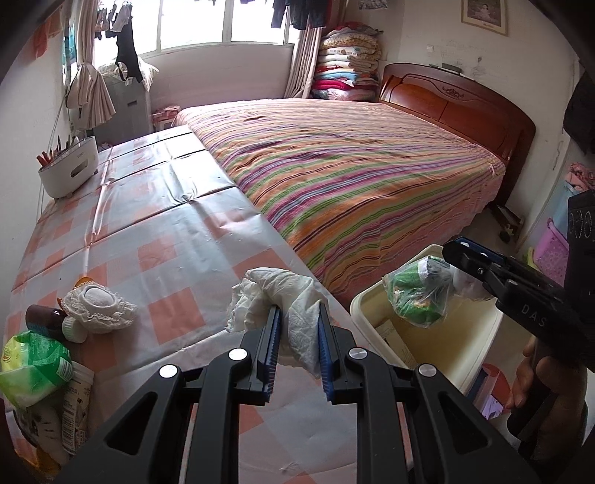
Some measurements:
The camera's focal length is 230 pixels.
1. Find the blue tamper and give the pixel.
not in view
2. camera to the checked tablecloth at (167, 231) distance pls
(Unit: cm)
~30.3cm
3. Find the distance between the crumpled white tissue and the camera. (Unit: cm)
~12.3cm
